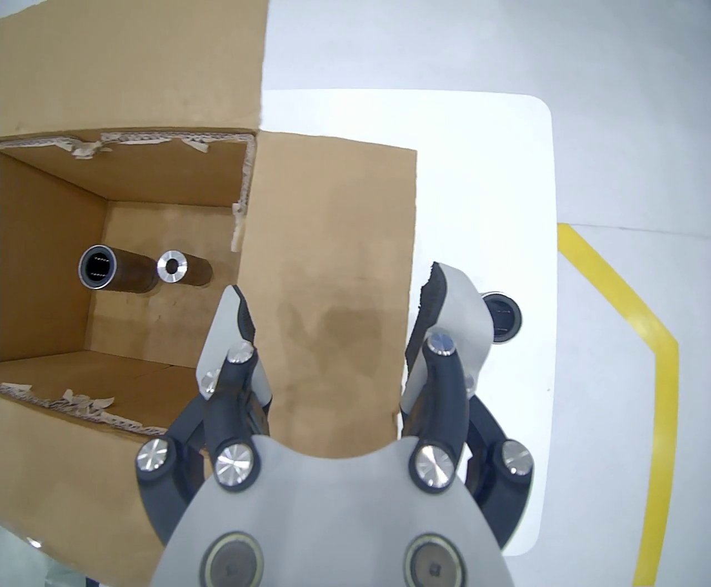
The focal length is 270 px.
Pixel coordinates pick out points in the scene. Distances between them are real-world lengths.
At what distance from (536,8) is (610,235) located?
1065 millimetres

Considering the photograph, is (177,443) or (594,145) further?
(594,145)

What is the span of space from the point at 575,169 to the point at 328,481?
4.277 ft

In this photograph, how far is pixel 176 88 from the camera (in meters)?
0.192

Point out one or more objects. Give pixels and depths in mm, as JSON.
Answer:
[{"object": "dark cylinder", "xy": [98, 268], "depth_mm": 303}]

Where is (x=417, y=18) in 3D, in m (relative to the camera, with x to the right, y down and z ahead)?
(0.314, -1.146, 1.064)

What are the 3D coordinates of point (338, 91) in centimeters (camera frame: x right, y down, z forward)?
(-1.1, -27.5, 37.1)

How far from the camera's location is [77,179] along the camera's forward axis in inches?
11.80

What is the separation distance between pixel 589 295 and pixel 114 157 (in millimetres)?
1238

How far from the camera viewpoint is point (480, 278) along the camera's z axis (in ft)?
1.065

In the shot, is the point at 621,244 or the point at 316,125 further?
the point at 621,244

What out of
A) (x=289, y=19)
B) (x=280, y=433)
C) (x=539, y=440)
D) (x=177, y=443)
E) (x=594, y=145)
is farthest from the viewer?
(x=289, y=19)

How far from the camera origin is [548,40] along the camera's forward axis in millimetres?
995

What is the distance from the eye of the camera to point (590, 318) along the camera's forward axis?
0.845 meters

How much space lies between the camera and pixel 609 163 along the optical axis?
2.976ft

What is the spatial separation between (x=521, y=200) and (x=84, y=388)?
521 millimetres

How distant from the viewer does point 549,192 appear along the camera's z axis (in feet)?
1.071

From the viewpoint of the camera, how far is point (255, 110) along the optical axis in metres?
0.192
